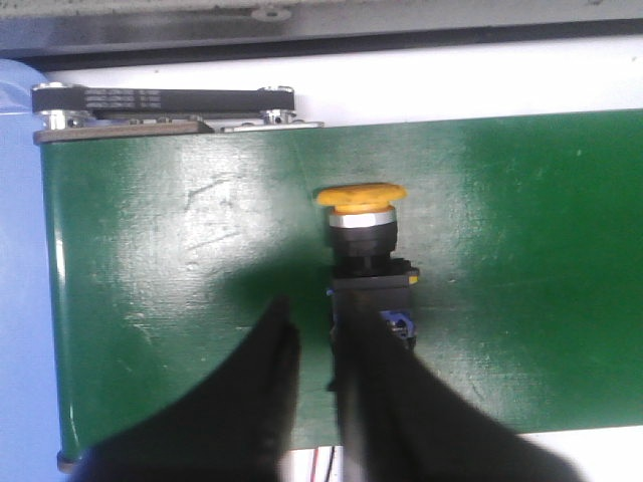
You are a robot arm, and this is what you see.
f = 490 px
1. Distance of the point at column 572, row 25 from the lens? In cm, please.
24.3 centimeters.
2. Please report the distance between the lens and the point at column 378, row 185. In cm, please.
22.0 centimeters.
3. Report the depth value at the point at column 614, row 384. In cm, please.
22.9 centimeters.
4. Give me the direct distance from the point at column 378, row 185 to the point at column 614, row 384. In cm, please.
14.3 centimeters.
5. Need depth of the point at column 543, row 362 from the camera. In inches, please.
9.0 inches.
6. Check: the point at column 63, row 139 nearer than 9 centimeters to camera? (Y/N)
N.
